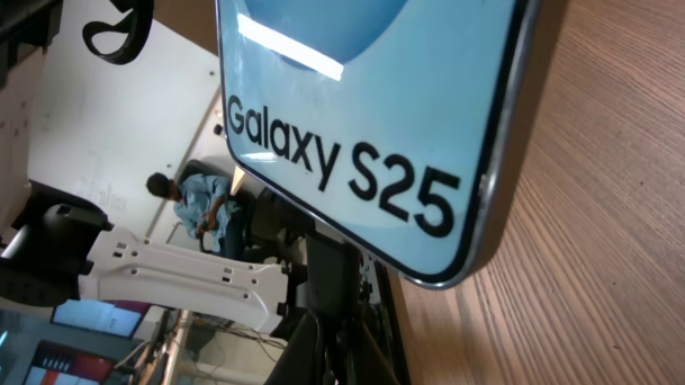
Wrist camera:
Operator: Tell me the distance from the viewpoint to point <673, 319>. Answer in m.
Robot: Somewhere near 0.254 m.
Operator: Please report the distance between the lens and point <181, 133>. Answer in m.
Robot: Its depth is about 2.429 m.
Operator: Please compute the straight-line distance between point <589, 18> and point <584, 113>. Answer in m.
Robot: That's roughly 0.123 m.
Operator: distance camera point <639, 331>
Answer in m.
Robot: That's 0.266 m.
